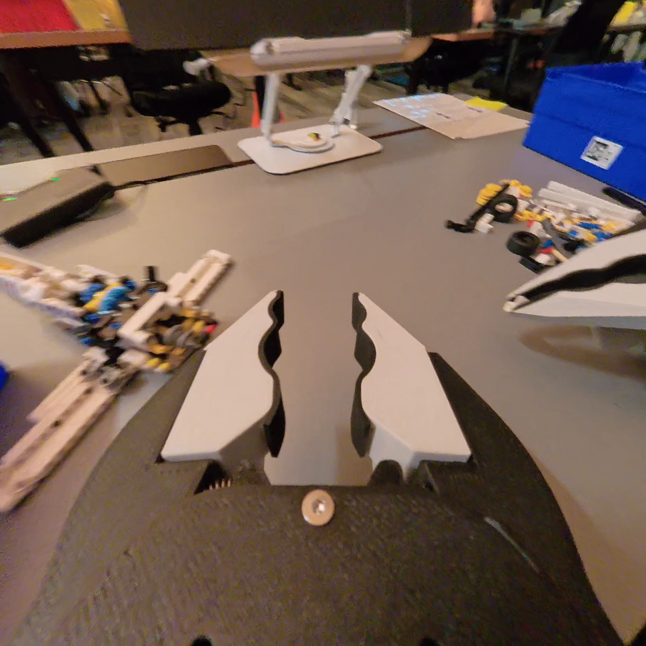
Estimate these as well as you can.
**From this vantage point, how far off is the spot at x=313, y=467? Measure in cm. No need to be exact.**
17

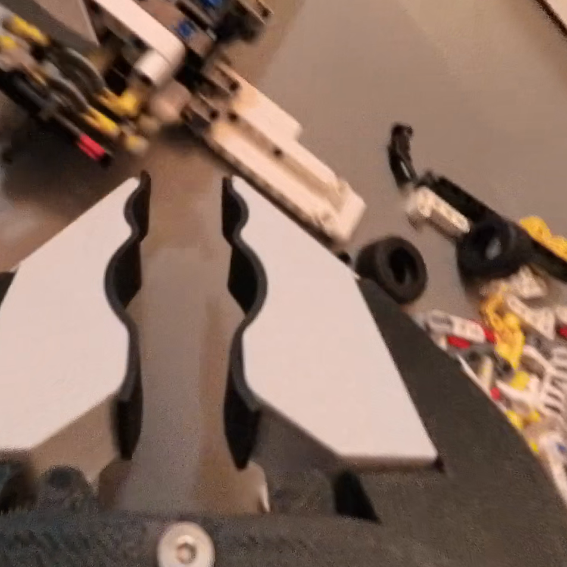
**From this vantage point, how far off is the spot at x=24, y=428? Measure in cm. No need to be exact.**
6

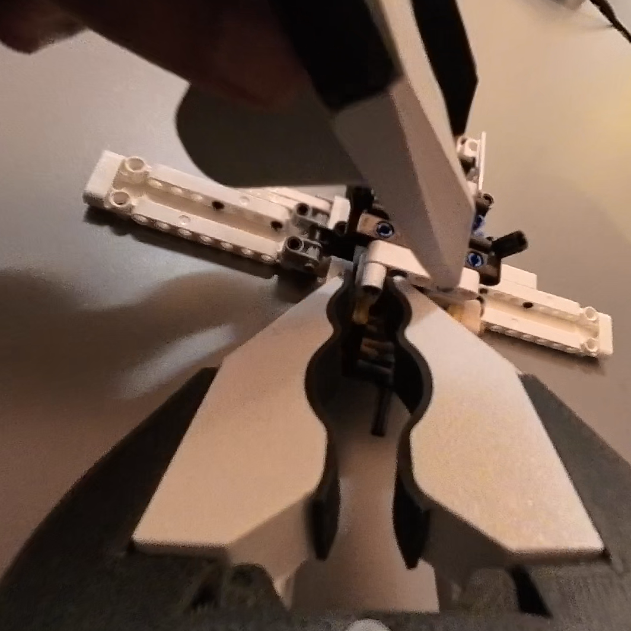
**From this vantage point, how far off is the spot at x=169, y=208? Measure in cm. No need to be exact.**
19

